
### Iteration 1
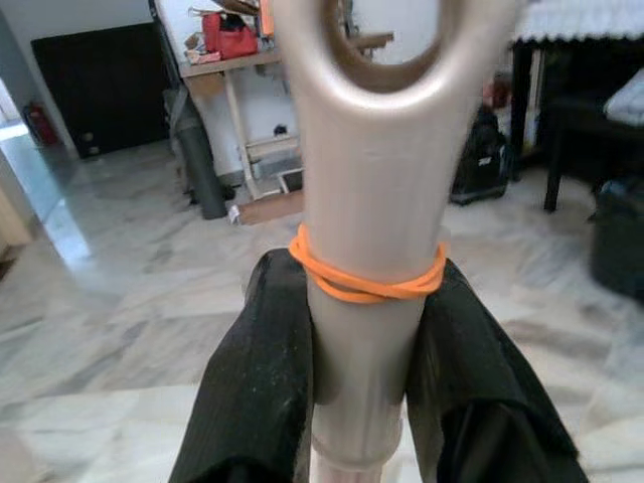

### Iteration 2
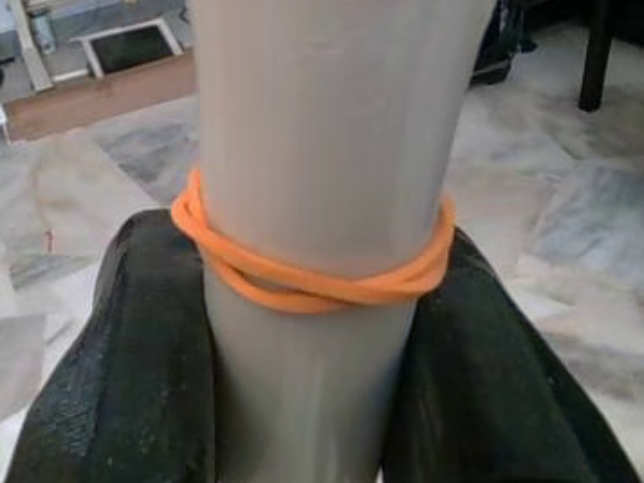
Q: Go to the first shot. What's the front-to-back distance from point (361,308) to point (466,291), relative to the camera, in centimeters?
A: 2.6 cm
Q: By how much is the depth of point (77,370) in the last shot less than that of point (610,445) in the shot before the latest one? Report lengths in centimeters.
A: 78.8 cm
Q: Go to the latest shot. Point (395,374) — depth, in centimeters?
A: 7.5 cm
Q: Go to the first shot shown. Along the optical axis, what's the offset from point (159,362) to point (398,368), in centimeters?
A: -112.5 cm
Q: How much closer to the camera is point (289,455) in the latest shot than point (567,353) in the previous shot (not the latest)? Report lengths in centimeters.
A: 96.0 cm
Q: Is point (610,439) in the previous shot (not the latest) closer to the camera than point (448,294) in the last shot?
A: no
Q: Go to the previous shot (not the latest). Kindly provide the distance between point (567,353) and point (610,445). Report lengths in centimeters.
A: 23.0 cm
